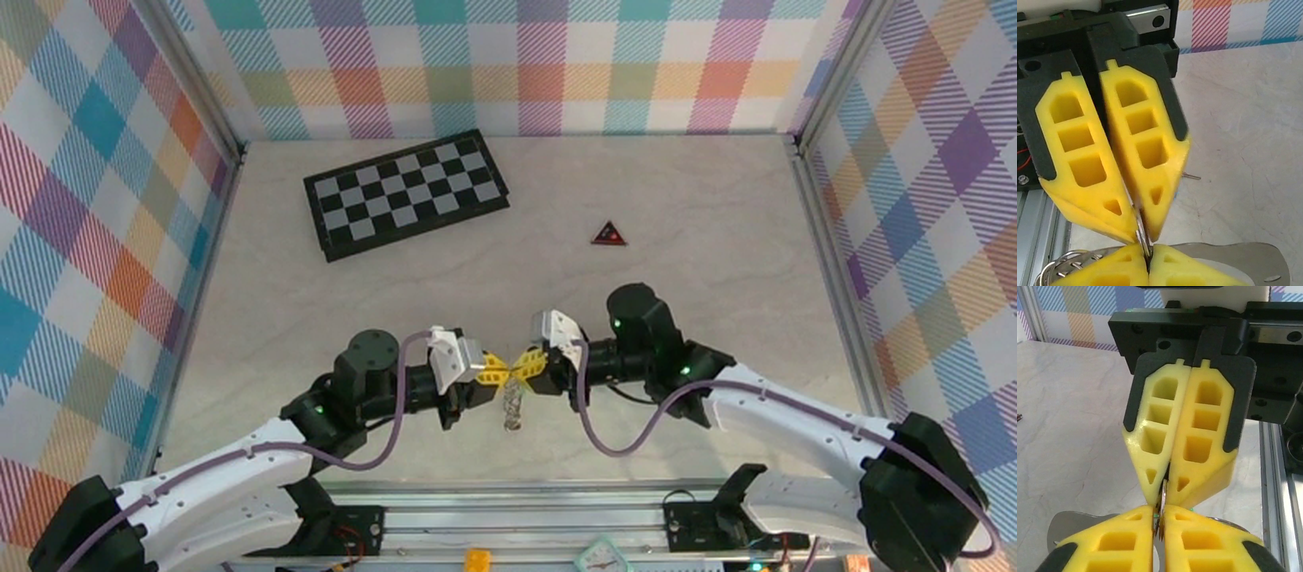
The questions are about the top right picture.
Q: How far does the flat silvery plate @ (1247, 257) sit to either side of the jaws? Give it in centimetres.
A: 10.6 cm to the right
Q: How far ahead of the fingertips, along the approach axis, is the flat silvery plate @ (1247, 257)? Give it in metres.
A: 0.132 m
